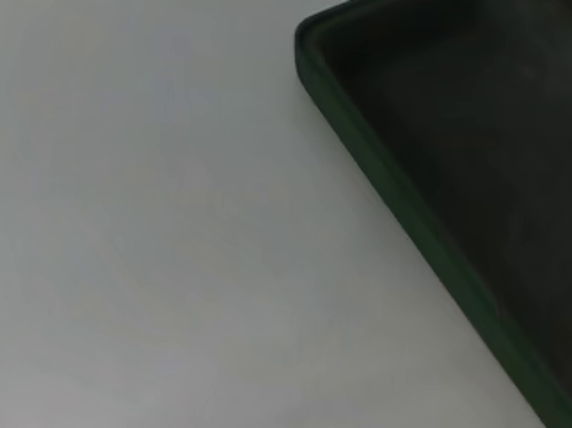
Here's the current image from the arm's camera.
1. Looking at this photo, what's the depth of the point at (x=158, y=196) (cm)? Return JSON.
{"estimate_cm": 32.7}
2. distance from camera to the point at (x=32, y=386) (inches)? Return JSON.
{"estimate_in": 11.5}
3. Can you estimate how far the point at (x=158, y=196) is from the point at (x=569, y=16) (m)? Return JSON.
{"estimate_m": 0.145}
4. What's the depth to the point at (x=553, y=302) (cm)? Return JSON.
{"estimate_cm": 29.7}
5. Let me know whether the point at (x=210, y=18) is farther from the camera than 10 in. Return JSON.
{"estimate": true}
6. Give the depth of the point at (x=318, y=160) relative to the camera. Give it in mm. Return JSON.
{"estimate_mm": 334}
